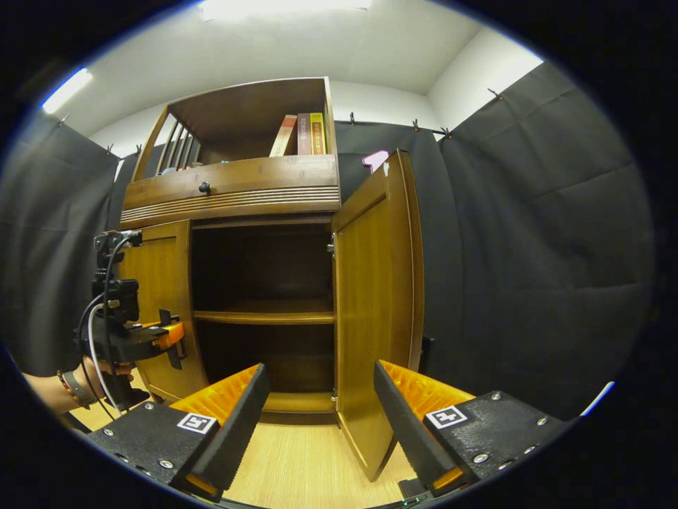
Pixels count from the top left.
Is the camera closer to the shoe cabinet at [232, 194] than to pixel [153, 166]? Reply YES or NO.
YES.
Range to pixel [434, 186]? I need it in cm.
I'd estimate 102.1 centimetres.
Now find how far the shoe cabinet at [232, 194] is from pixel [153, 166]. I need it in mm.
approx 981 millimetres
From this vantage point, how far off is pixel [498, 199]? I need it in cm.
It's 83.6 centimetres away.
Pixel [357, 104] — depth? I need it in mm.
1437 millimetres from the camera.
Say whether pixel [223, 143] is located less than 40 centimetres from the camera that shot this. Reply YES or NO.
NO.
